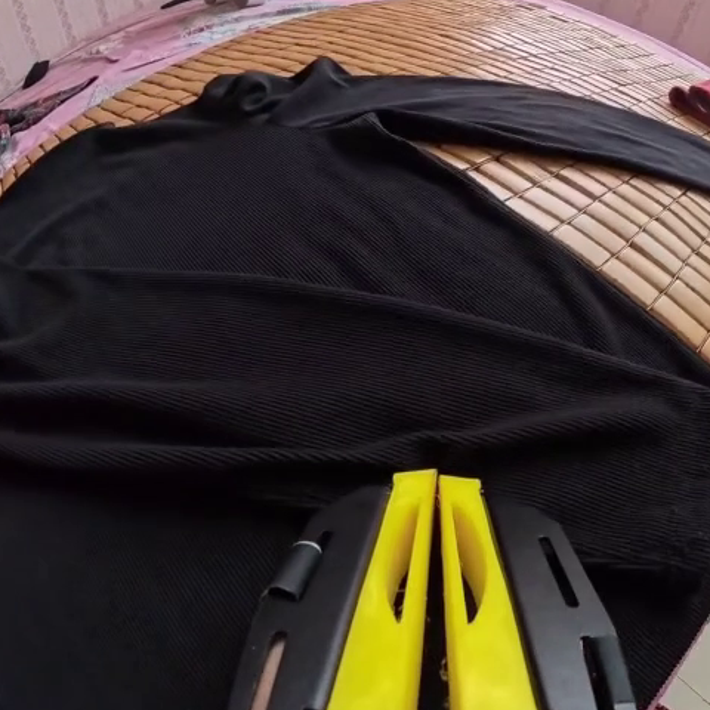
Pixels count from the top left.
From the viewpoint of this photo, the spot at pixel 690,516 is one hundred forty-eight millimetres away.
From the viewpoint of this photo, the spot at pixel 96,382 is two hundred thirty-nine millimetres away.
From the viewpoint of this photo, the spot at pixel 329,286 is two hundred forty-nine millimetres away.
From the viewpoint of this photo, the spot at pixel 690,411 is one hundred seventy-nine millimetres away.
